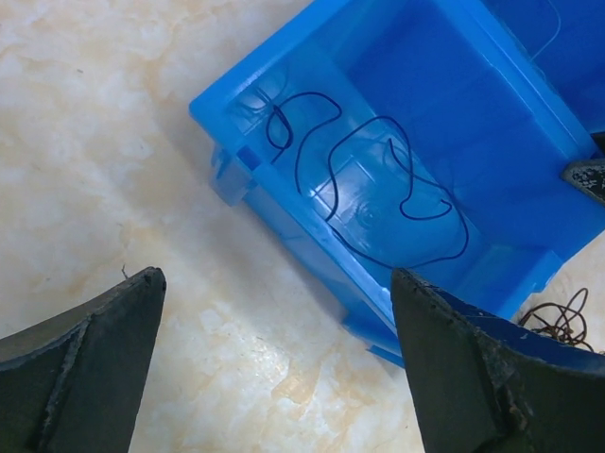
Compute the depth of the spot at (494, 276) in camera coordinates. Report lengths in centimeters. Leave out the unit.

31

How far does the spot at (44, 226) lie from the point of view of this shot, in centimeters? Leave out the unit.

26

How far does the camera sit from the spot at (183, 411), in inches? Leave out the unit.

11

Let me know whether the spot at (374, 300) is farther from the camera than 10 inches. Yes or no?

no

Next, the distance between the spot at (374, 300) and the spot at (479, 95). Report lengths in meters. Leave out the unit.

0.14

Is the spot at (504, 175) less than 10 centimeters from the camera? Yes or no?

no

